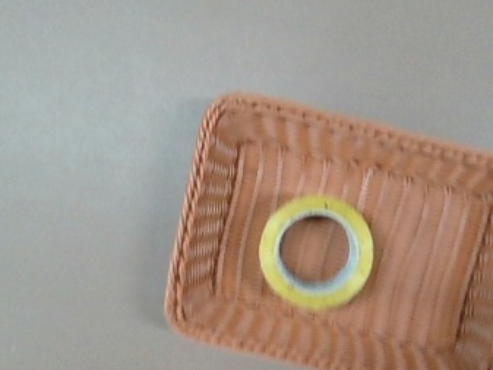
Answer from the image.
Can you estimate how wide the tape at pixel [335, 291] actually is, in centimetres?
11.8
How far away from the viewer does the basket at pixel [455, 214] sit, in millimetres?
605
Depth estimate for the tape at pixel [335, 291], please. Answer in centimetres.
60.3
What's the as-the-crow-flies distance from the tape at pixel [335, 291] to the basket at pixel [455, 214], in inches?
6.0
